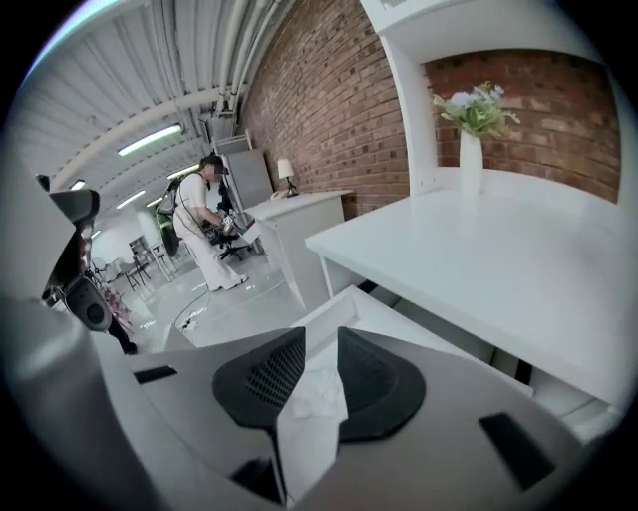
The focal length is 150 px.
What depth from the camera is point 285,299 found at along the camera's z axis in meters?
1.257

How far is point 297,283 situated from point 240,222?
1.822m

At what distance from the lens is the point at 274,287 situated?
1.429m

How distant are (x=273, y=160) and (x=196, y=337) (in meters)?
2.170

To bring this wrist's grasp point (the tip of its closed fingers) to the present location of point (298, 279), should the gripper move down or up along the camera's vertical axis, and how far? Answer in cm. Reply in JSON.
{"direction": "down", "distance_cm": 10.3}

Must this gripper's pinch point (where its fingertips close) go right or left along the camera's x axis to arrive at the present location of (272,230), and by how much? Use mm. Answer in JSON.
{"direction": "left", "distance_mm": 303}

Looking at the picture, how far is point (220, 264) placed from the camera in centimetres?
147.5

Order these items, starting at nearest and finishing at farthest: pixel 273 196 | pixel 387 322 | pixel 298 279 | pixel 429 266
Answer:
pixel 429 266
pixel 387 322
pixel 298 279
pixel 273 196

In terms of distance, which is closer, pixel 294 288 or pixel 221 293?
pixel 294 288

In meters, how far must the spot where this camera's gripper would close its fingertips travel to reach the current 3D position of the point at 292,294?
1.246

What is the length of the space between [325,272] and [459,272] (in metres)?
0.220

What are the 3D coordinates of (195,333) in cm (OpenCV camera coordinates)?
(-111.2, 69.1, 101.1)

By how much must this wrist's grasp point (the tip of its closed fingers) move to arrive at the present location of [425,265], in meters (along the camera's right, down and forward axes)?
(0.106, -0.043, 0.022)

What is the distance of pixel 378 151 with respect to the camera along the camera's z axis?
686 millimetres

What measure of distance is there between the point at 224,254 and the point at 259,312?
5.331ft

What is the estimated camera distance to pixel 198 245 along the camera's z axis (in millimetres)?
1274

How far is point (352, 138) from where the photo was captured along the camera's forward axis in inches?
30.15

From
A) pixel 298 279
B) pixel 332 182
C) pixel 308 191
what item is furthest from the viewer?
pixel 308 191

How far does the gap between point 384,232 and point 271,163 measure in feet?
7.279

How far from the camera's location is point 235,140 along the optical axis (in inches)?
75.82

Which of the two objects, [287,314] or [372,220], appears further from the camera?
[287,314]

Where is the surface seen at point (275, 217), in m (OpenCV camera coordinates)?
(-0.241, -0.198, 0.750)

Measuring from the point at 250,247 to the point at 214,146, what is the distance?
1810mm

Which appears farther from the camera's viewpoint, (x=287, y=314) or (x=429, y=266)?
(x=287, y=314)

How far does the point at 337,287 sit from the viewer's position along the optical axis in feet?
1.017

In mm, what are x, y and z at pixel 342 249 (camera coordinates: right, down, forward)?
(26, -8, 193)

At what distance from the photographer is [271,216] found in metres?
0.721
